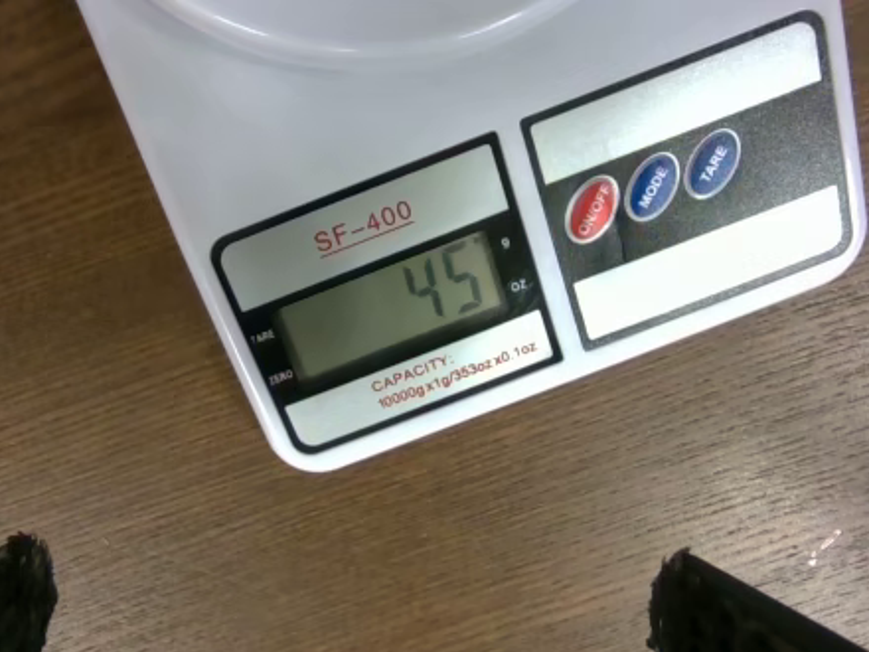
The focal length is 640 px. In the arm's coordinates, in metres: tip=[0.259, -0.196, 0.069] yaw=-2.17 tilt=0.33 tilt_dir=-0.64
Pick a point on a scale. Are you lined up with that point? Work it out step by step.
Scale: pixel (492, 188)
Going straight down, the gripper lands at: (357, 461)
Error right in the picture ≈ 0.030 m
Error up in the picture ≈ 0.066 m
Picture right, in the arm's axes = (cos(yaw), sin(yaw)) = (cos(-2.17), sin(-2.17)) = (-0.564, -0.826)
Picture up, in the arm's axes = (-sin(yaw), cos(yaw)) = (0.826, -0.564)
Move = error right × picture right + error up × picture up = 0.030 × (-0.564, -0.826) + 0.066 × (0.826, -0.564) = (0.038, -0.062) m
Target = tip + move = (0.259, -0.196) + (0.038, -0.062) = (0.297, -0.258) m
Distance to move = √(0.038² + (-0.062)²) = 0.073 m
Lined up (within 0.02 m)? 0.073 ≥ 0.02, so no
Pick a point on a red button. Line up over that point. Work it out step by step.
Red button: pixel (593, 204)
Going straight down, the gripper lands at: (357, 461)
Error right in the picture ≈ 0.054 m
Error up in the picture ≈ 0.062 m
Picture right, in the arm's axes = (cos(yaw), sin(yaw)) = (cos(-2.17), sin(-2.17)) = (-0.564, -0.826)
Picture up, in the arm's axes = (-sin(yaw), cos(yaw)) = (0.826, -0.564)
Move = error right × picture right + error up × picture up = 0.054 × (-0.564, -0.826) + 0.062 × (0.826, -0.564) = (0.021, -0.080) m
Target = tip + move = (0.259, -0.196) + (0.021, -0.080) = (0.280, -0.276) m
Distance to move = √(0.021² + (-0.080)²) = 0.083 m
Lined up to begin with (within 0.02 m)? 0.083 ≥ 0.02, so no
